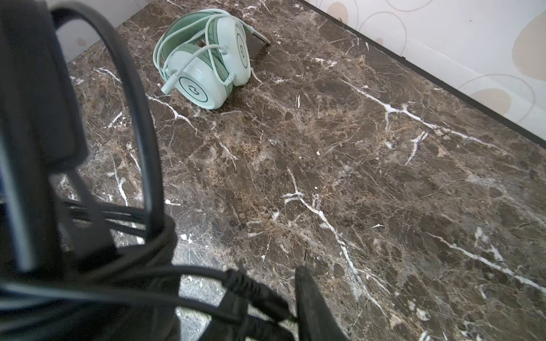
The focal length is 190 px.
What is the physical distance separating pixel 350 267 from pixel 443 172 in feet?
0.663

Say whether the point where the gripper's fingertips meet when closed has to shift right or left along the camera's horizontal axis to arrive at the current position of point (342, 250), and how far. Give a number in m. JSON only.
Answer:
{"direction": "right", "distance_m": 0.102}

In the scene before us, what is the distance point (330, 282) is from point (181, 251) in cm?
22.5

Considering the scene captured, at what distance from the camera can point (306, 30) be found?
41.3 centimetres

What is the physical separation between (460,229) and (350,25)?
425 mm

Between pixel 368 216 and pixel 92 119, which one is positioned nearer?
pixel 368 216

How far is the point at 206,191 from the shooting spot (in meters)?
0.321

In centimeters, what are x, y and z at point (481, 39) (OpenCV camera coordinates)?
(32.8, -19.0, 30.1)

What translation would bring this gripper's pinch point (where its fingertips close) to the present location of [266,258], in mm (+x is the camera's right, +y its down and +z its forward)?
(-8, 74, 188)

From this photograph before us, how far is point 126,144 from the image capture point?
1.191 ft

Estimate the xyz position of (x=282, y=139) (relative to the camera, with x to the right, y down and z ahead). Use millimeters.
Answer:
(17, -47, 338)

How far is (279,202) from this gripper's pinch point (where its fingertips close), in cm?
21.1

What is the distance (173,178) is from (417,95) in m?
0.453

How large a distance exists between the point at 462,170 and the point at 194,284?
438mm

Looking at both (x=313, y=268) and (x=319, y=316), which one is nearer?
(x=319, y=316)

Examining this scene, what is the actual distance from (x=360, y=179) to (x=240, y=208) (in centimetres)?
19.6

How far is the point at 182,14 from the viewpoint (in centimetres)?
46.5

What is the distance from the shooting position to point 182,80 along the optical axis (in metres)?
0.314

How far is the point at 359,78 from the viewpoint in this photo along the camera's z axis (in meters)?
0.364

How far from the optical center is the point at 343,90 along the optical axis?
359 millimetres

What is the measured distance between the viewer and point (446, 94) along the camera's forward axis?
0.338 m

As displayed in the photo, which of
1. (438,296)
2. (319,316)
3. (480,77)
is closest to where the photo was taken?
(319,316)

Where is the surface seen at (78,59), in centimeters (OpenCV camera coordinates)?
(-45.6, -23.9, 44.7)

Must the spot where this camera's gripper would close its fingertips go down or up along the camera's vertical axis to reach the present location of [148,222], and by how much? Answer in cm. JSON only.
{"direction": "up", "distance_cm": 3.2}

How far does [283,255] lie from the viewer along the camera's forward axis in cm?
28.1

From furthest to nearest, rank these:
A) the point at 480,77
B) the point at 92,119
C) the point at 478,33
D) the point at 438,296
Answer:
the point at 92,119
the point at 480,77
the point at 478,33
the point at 438,296

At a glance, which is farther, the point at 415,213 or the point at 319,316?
the point at 415,213
